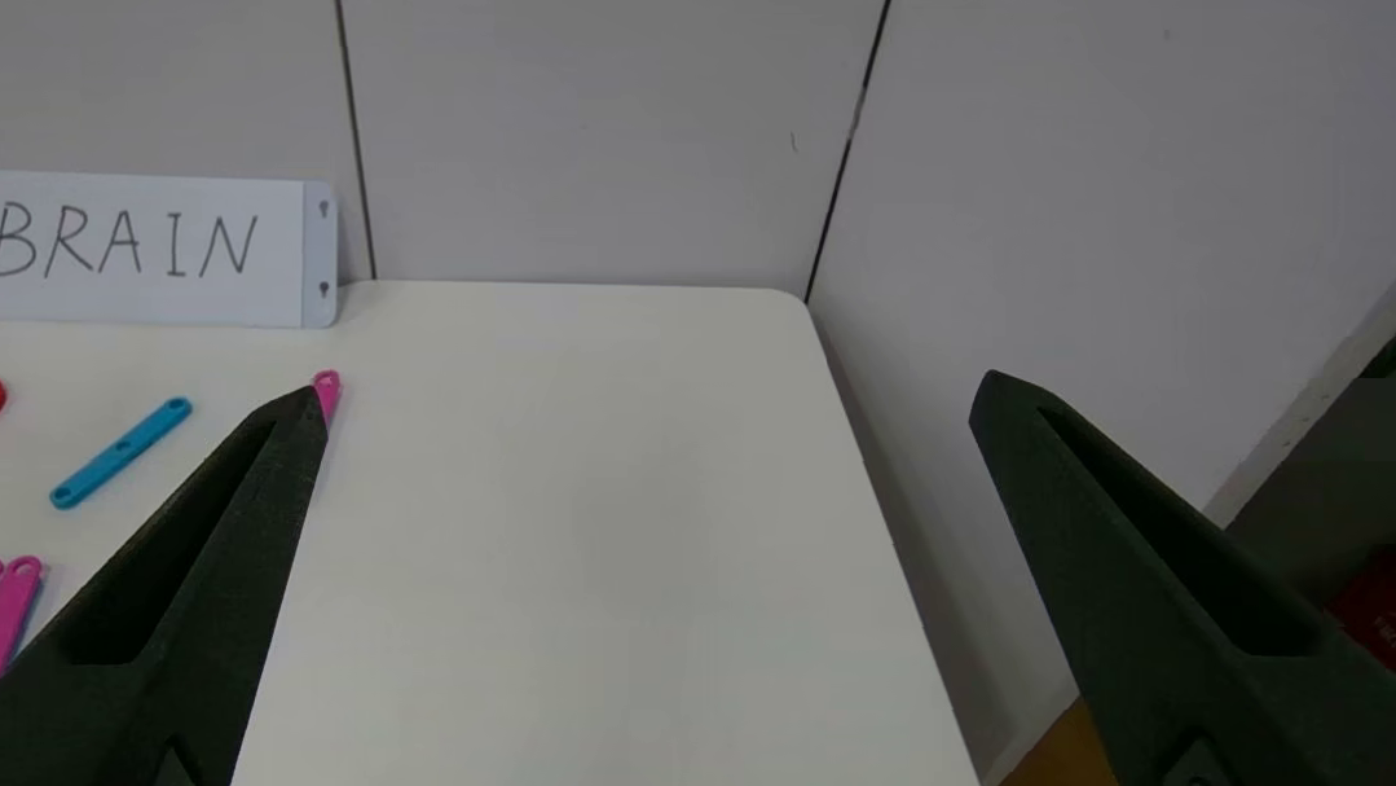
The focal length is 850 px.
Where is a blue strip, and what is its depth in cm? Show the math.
Pixel: (115, 457)
Endpoints: (54, 505), (187, 400)
Span in the image = sqrt((187 - 54)^2 + (505 - 400)^2) = 169 px
Actual span ≈ 11.3 cm
Depth = focal length * actual span / span in the image = 850 * 11.3 / 169 = 56.8 cm
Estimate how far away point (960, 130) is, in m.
0.565
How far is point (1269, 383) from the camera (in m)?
0.383
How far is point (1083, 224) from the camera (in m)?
0.475
